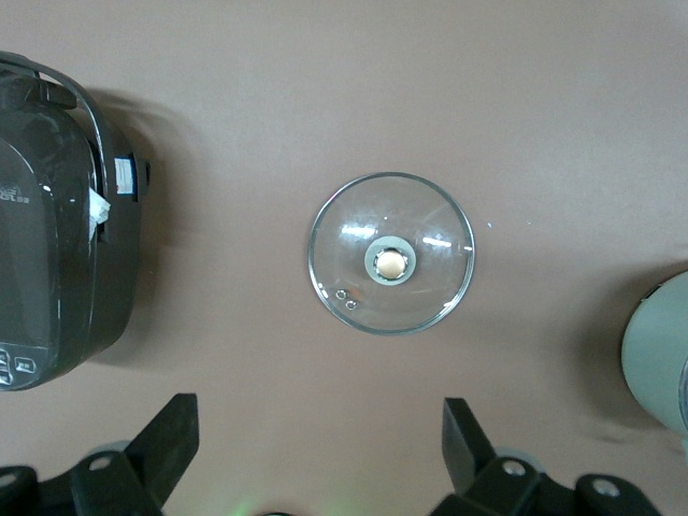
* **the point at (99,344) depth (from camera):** 55 centimeters
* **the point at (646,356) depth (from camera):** 54 centimeters
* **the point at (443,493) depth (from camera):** 68 centimeters
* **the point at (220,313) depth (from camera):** 65 centimeters
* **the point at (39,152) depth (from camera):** 44 centimeters
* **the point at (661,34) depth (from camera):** 54 centimeters
